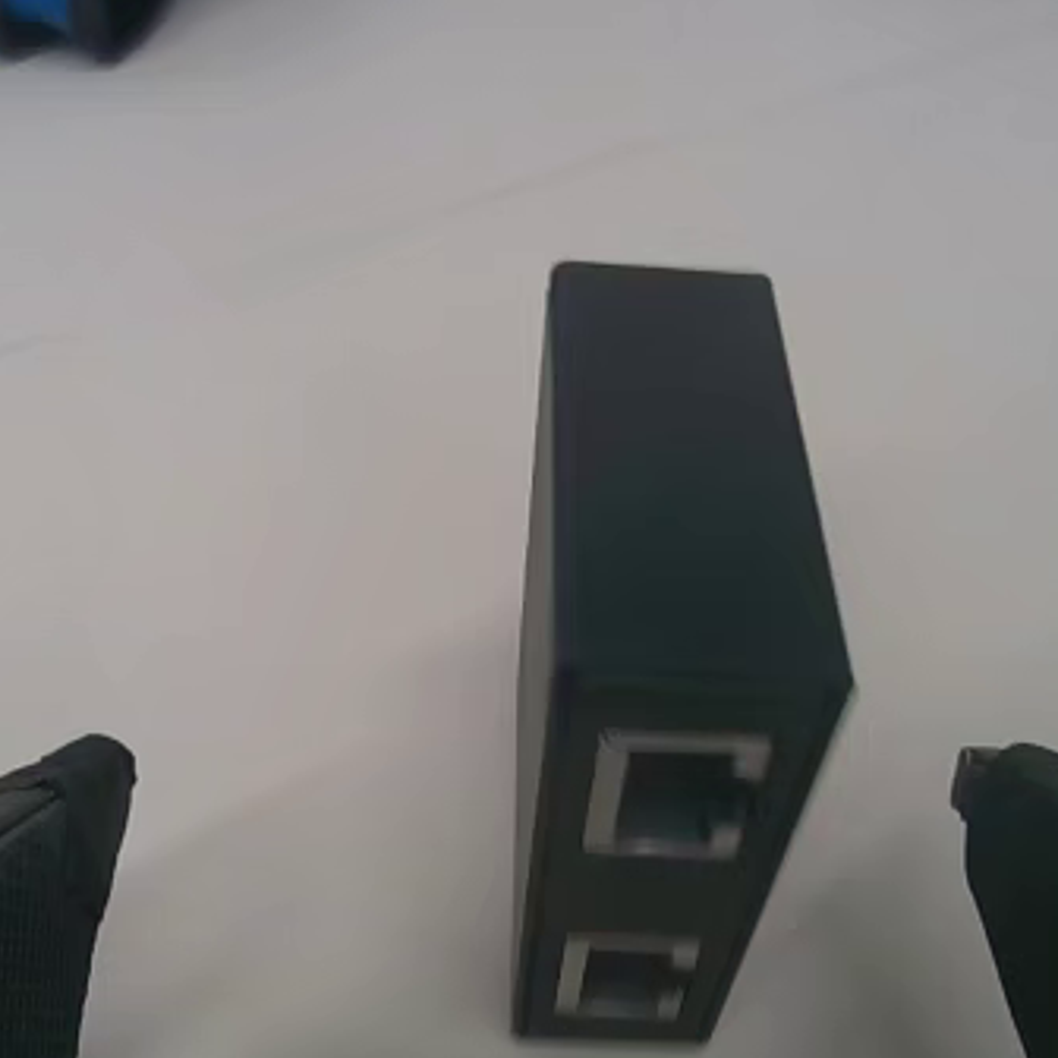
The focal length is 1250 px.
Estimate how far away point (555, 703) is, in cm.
8.5
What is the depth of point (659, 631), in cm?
8.3
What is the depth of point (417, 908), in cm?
13.2
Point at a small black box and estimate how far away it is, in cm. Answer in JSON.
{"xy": [669, 637], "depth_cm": 8.2}
